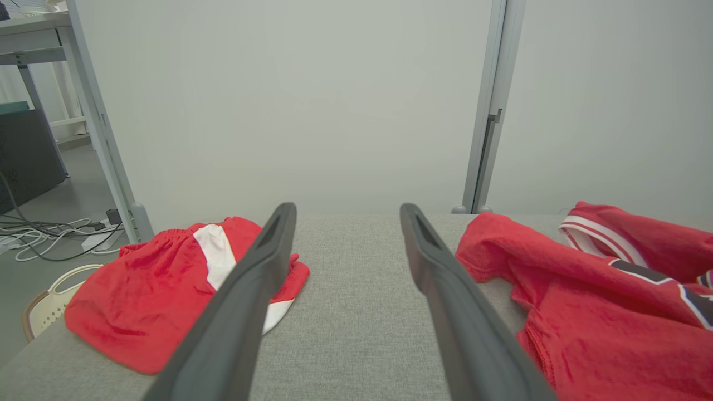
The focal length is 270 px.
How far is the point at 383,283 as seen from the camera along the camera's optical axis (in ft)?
0.96

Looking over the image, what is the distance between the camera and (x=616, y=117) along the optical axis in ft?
2.06

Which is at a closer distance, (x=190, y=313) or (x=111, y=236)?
(x=190, y=313)

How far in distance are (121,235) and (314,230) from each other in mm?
1083

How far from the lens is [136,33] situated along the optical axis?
0.61m

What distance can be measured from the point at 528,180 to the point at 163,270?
31.26 inches

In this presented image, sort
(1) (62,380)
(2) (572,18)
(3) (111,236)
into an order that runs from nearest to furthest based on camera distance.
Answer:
(1) (62,380) < (2) (572,18) < (3) (111,236)

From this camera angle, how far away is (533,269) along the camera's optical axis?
252 mm

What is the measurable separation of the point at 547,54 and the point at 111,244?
1.50 metres

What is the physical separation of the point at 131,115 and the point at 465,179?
0.89m

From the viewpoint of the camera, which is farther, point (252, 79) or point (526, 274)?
point (252, 79)

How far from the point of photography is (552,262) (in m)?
0.23

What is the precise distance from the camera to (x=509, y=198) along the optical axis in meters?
0.73

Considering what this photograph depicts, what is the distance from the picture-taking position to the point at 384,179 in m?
0.73

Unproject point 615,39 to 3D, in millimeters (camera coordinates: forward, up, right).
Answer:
(563, 340, 571)

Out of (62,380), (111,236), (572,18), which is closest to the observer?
(62,380)

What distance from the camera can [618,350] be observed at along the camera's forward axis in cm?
17.8

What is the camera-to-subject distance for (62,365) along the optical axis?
0.22 metres

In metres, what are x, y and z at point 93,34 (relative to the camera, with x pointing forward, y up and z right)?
(0.609, 0.381, -0.627)

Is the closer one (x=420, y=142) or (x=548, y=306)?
(x=548, y=306)

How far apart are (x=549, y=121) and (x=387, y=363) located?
0.69 m

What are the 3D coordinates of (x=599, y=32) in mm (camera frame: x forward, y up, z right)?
(560, 350, 528)

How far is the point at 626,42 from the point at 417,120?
484 millimetres
